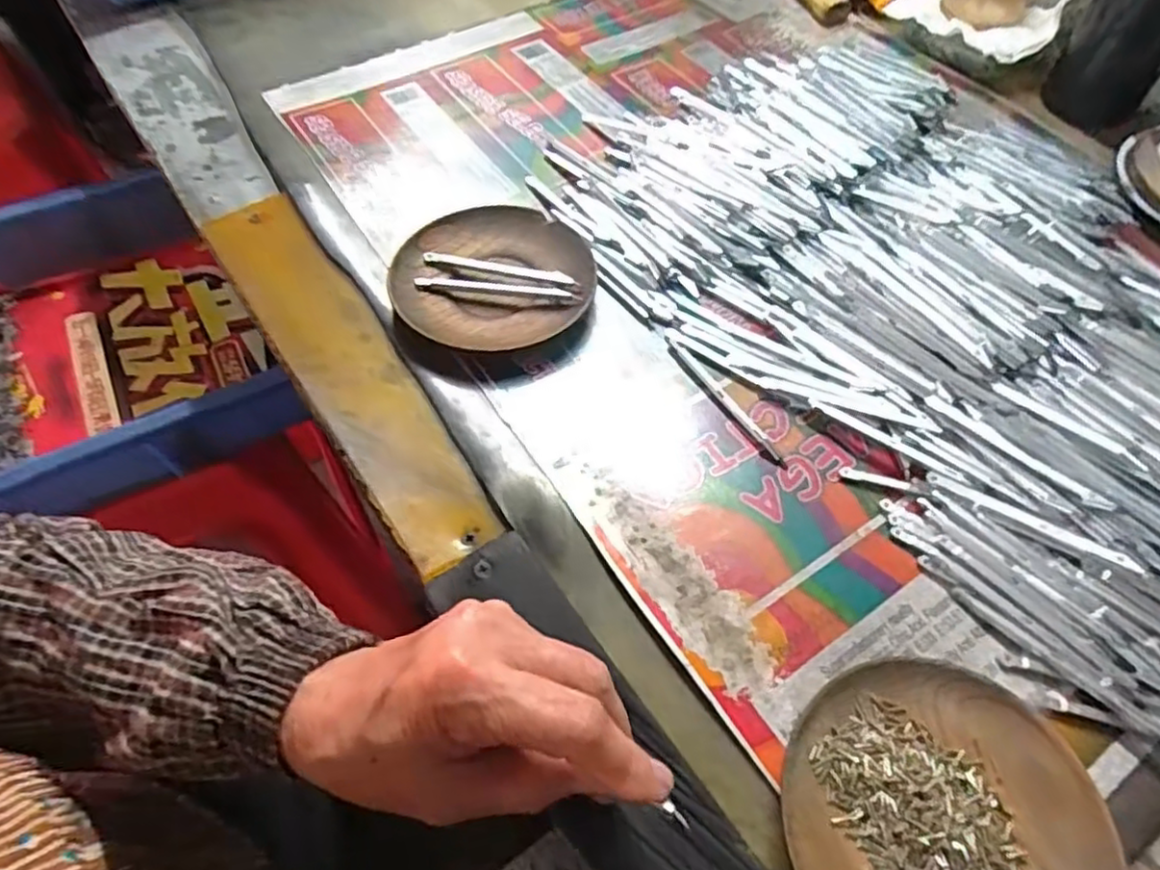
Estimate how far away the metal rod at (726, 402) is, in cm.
37.0
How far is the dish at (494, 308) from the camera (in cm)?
40.7
